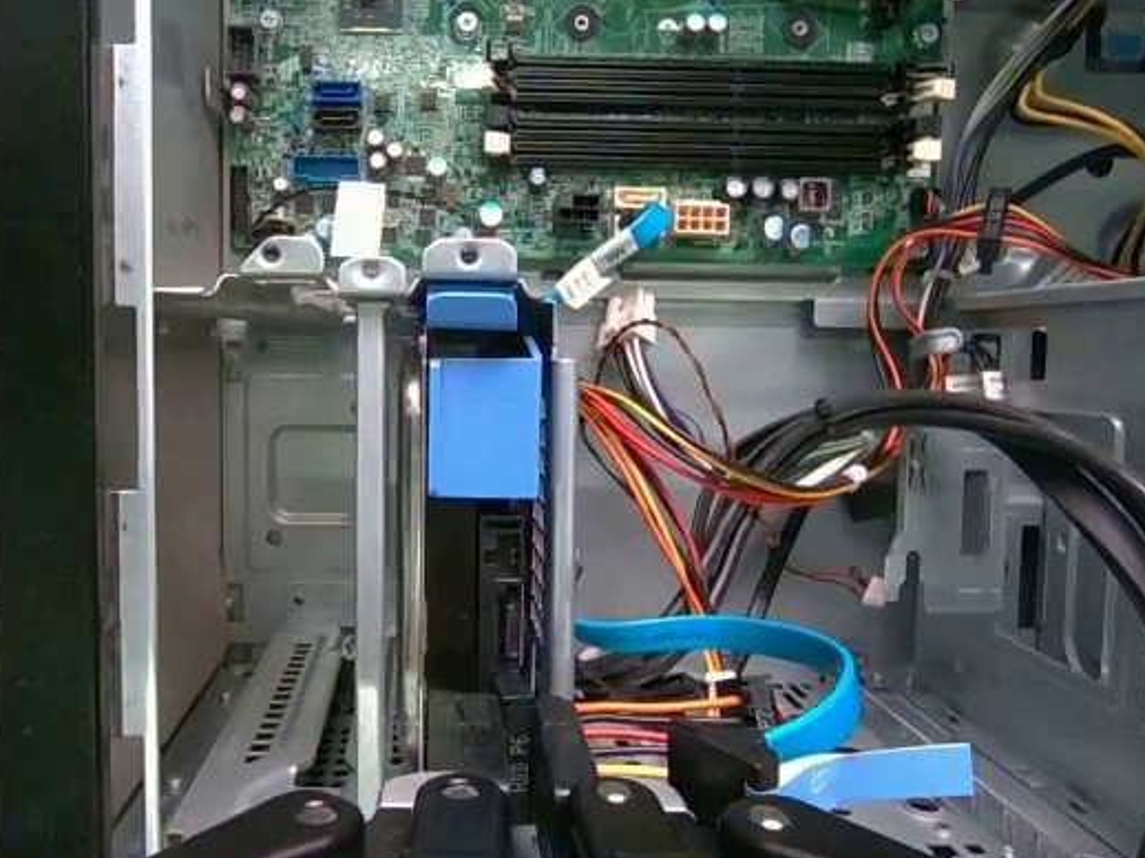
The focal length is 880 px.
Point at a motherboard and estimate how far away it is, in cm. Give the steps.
Pixel: (547, 47)
Edges: (228, 64), (940, 64)
Apparent size = 940 - 228 = 712 px
True size ≈ 24.1 cm
Depth = focal length · true size / apparent size = 880 · 24.1 / 712 = 29.8 cm
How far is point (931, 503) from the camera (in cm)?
26.5
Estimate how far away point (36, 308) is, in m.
0.145
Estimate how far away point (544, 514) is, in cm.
17.4
